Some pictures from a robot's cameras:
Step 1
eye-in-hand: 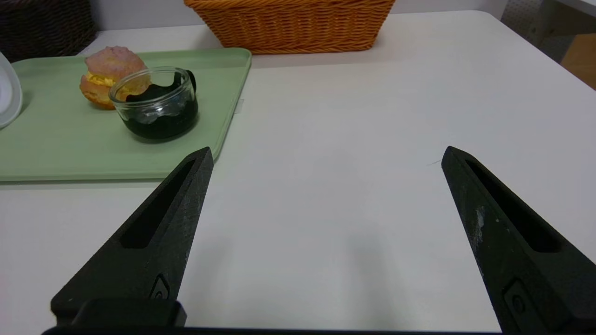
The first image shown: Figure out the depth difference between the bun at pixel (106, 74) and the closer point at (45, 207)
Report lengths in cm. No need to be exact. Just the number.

8

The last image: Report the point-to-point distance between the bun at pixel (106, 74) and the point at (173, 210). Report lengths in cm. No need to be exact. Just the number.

33

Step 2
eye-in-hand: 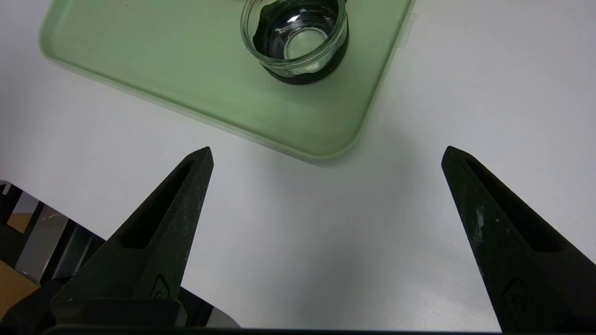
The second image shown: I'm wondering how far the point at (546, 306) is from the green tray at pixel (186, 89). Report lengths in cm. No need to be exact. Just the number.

30

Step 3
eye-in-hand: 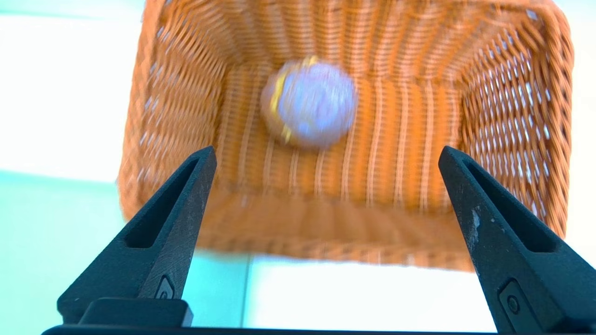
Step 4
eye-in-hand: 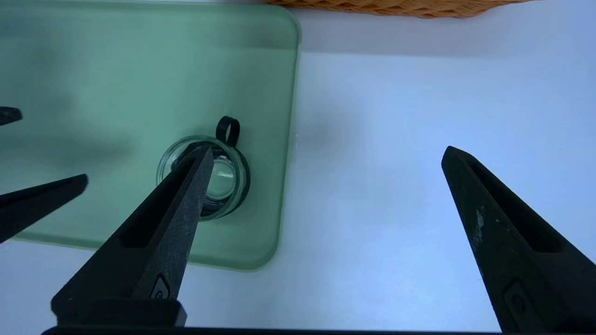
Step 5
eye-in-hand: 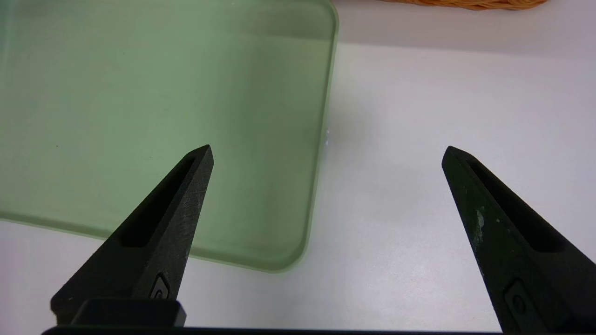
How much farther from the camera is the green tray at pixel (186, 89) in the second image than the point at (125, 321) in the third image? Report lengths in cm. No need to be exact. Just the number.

23

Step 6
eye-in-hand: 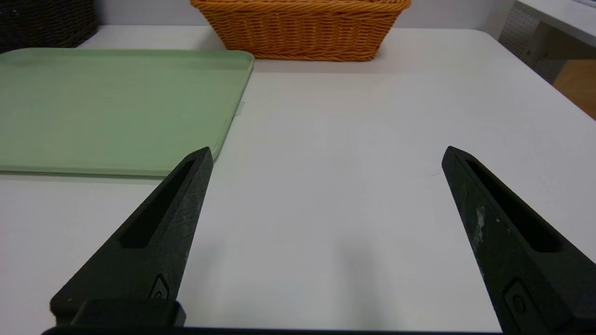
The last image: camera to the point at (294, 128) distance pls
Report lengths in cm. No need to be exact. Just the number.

32

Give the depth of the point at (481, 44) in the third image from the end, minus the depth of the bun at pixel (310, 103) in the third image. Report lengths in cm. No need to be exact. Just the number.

6

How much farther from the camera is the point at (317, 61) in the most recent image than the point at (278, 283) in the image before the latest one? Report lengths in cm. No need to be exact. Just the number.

16

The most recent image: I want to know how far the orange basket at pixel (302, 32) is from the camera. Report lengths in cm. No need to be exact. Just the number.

42

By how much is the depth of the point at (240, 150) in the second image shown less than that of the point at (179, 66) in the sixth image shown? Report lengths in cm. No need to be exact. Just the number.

17

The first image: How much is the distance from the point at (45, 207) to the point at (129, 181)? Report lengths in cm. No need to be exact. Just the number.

7

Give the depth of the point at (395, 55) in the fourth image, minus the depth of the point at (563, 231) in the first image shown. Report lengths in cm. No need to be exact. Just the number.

10

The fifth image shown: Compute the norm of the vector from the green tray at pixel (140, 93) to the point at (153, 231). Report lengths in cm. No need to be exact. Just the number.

29

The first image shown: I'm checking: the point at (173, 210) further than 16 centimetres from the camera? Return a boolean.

False

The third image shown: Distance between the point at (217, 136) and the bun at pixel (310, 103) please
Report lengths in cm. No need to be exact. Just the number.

11

